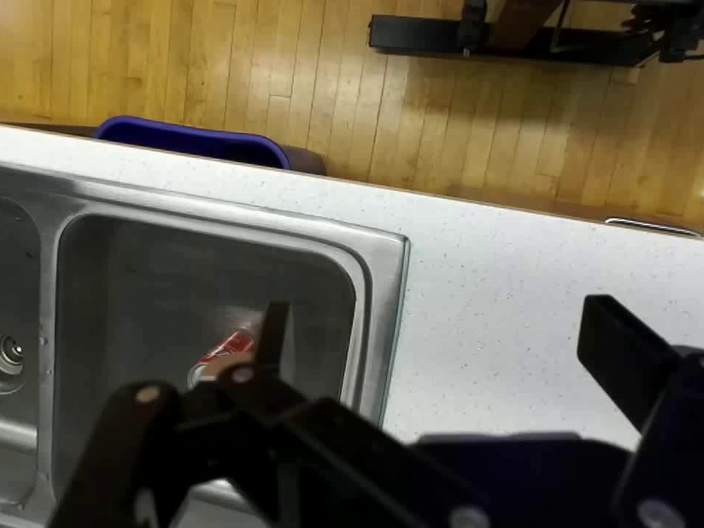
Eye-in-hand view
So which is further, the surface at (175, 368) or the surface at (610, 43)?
the surface at (610, 43)
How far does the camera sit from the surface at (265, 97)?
54.8 inches
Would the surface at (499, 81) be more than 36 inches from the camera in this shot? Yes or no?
yes
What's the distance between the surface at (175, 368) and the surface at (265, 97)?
33.8 inches
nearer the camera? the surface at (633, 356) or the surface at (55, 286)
the surface at (633, 356)
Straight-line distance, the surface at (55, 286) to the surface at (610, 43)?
47.2 inches
